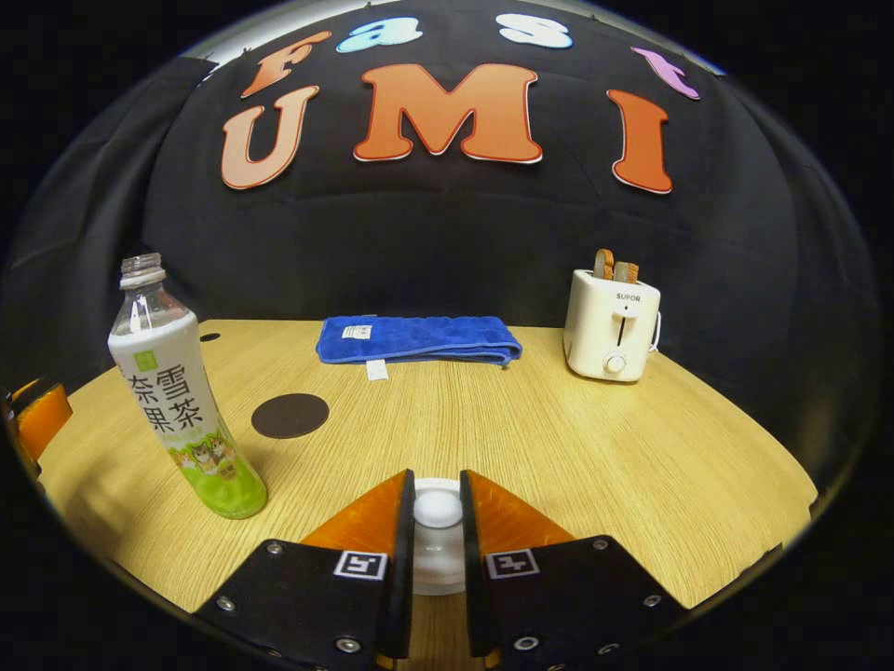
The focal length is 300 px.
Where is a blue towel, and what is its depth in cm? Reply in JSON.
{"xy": [407, 338], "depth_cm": 52.6}
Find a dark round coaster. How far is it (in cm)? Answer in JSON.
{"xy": [291, 413], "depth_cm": 31.9}
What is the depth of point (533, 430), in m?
0.300
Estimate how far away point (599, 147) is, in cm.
40.8
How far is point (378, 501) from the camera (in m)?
0.114
